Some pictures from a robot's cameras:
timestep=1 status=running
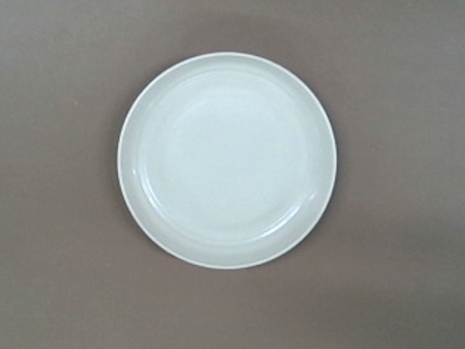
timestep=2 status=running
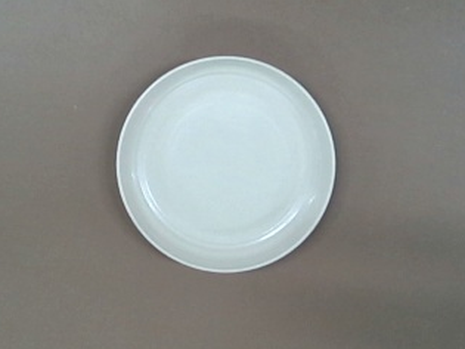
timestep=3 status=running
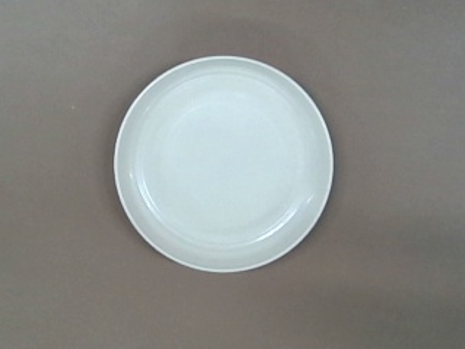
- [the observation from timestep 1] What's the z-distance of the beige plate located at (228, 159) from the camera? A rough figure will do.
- 54 cm
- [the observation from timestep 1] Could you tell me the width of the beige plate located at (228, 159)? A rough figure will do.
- 20 cm
